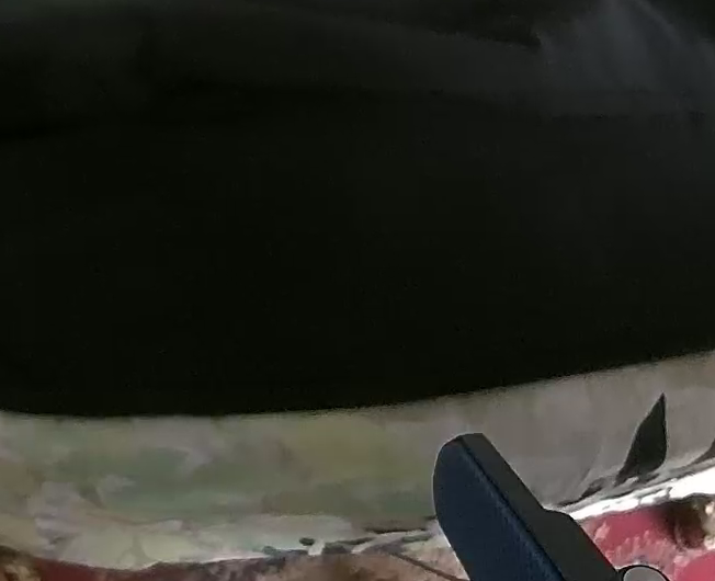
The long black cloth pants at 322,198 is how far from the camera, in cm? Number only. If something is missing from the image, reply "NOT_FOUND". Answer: 36.6
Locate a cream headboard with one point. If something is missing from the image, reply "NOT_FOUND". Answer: NOT_FOUND
